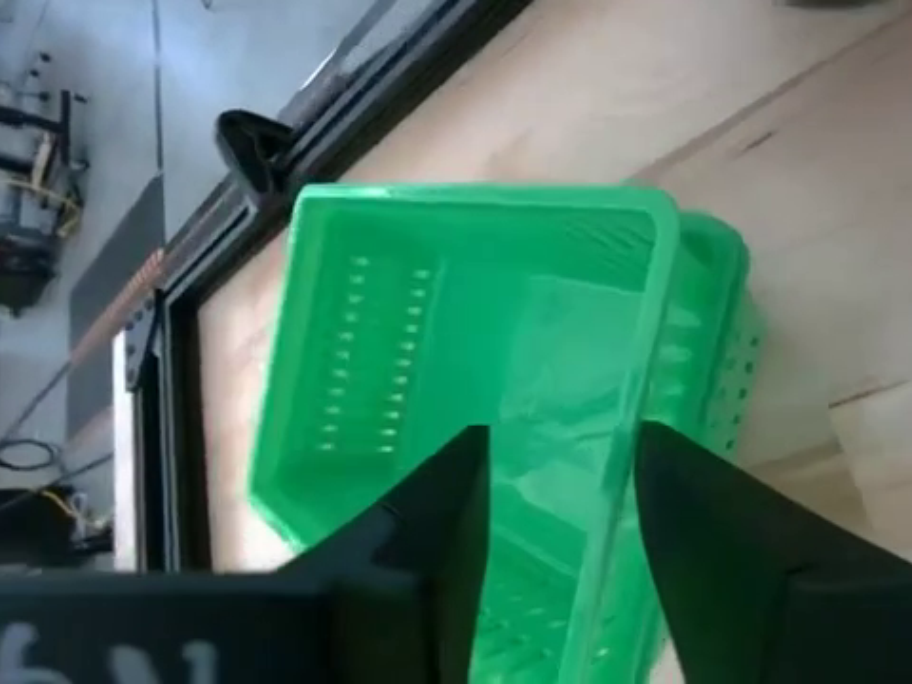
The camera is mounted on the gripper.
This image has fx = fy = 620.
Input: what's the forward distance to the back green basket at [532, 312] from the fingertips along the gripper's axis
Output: Approx. 12.3 cm
